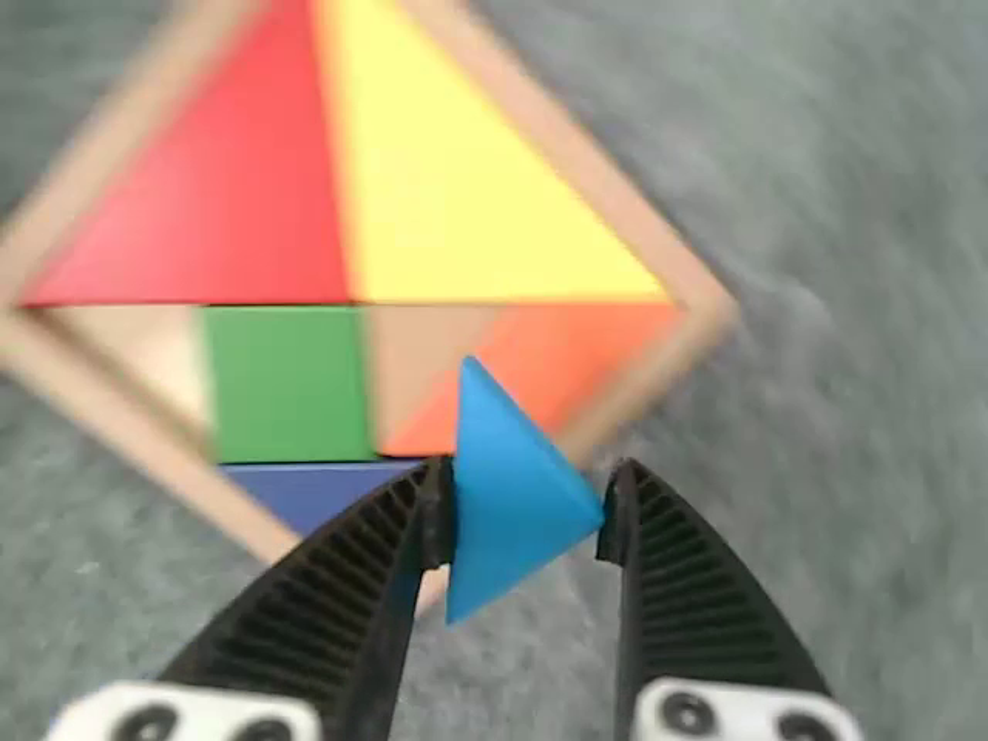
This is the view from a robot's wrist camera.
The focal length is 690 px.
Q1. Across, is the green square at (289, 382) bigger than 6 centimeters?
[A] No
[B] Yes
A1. [A] No

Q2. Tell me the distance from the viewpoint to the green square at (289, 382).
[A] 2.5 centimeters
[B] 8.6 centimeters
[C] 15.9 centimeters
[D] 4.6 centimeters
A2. [C] 15.9 centimeters

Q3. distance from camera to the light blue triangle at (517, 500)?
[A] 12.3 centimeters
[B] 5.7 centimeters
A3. [A] 12.3 centimeters

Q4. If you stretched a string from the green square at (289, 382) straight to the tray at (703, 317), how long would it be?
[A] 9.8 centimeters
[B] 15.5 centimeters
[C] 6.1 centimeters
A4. [A] 9.8 centimeters

